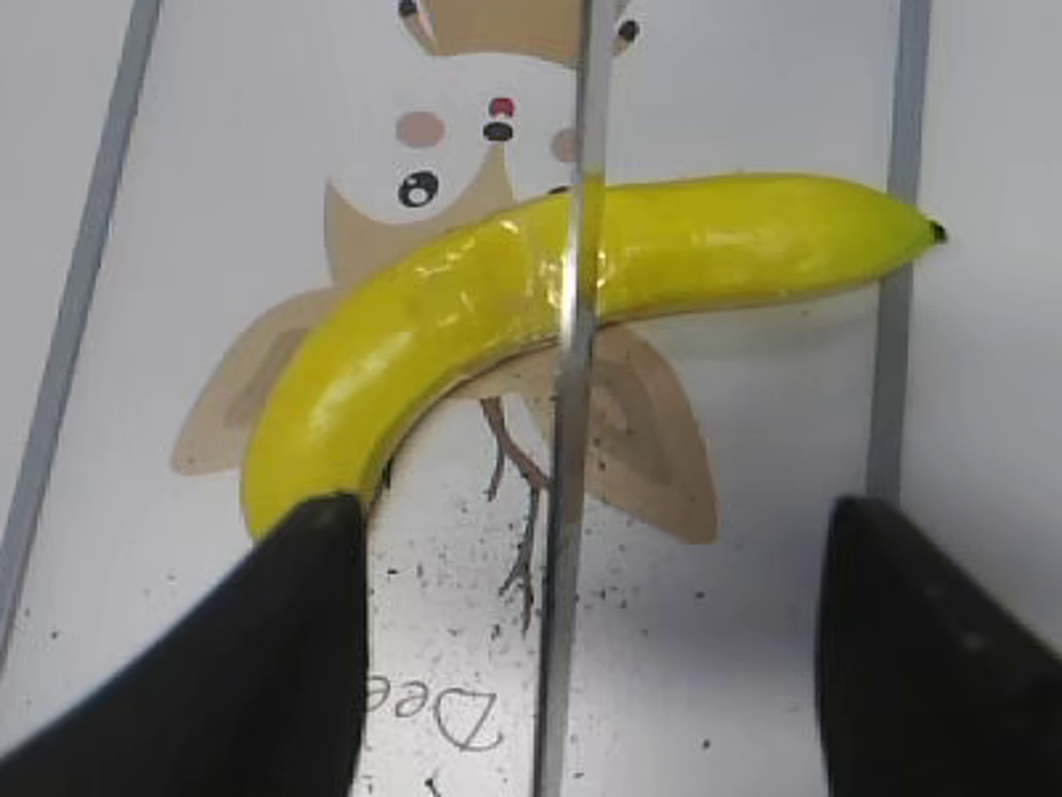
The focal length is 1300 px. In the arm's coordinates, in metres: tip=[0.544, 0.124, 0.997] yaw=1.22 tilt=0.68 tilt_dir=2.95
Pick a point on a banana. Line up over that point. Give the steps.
Banana: at (471, 301)
Where the gripper would land: (683, 643)
Error right in the picture ~ -0.048 m
Error up in the picture ~ 0.077 m
Picture right, in the arm's axes = (cos(yaw), sin(yaw)) = (cos(1.22), sin(1.22)) = (0.344, 0.939)
Picture up, in the arm's axes = (-sin(yaw), cos(yaw)) = (-0.939, 0.344)
Move = error right * picture right + error up * picture up = -0.048 * (0.344, 0.939) + 0.077 * (-0.939, 0.344) = (-0.089, -0.019) m
New position = tip + move = (0.544, 0.124) + (-0.089, -0.019) = (0.455, 0.105) m
Length of the move = sqrt((-0.089)**2 + (-0.019)**2) = 0.091 m
Lined up already (within 0.02 m)? 0.091 >= 0.02, so no
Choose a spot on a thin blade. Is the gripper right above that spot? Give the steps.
Thin blade: at (566, 508)
Where the gripper would land: (683, 643)
Error right in the picture ~ -0.029 m
Error up in the picture ~ 0.032 m
Picture right, in the arm's axes = (cos(yaw), sin(yaw)) = (cos(1.22), sin(1.22)) = (0.344, 0.939)
Picture up, in the arm's axes = (-sin(yaw), cos(yaw)) = (-0.939, 0.344)
Move = error right * picture right + error up * picture up = -0.029 * (0.344, 0.939) + 0.032 * (-0.939, 0.344) = (-0.040, -0.016) m
New position = tip + move = (0.544, 0.124) + (-0.040, -0.016) = (0.504, 0.108) m
Length of the move = sqrt((-0.040)**2 + (-0.016)**2) = 0.043 m
Lined up (within 0.02 m)? 0.043 >= 0.02, so no
